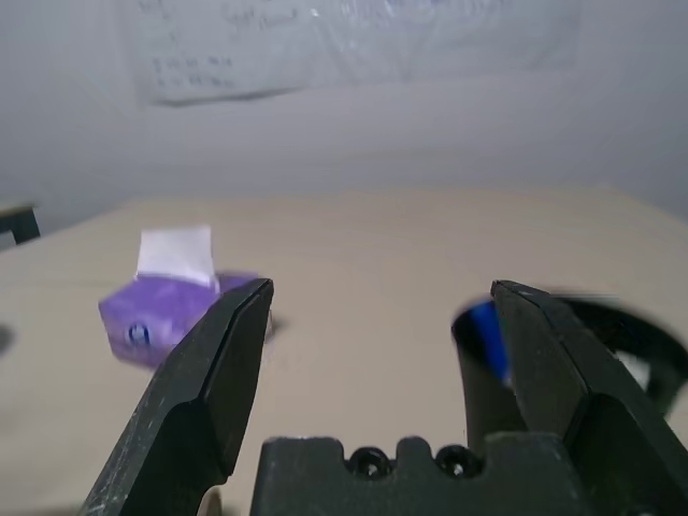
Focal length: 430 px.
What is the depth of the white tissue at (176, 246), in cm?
41.2
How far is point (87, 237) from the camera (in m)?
0.898
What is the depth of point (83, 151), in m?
1.592
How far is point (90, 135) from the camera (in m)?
1.562
